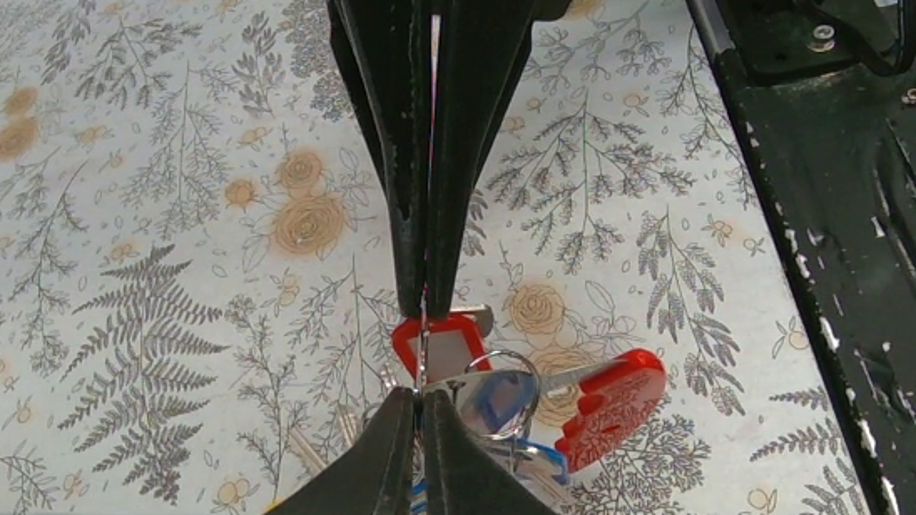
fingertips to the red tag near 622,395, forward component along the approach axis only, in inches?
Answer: 0.7 in
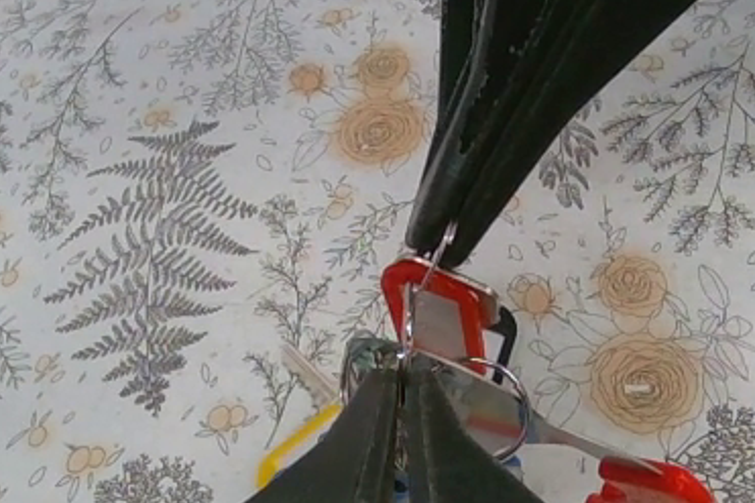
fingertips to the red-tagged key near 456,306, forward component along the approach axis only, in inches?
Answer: 0.8 in
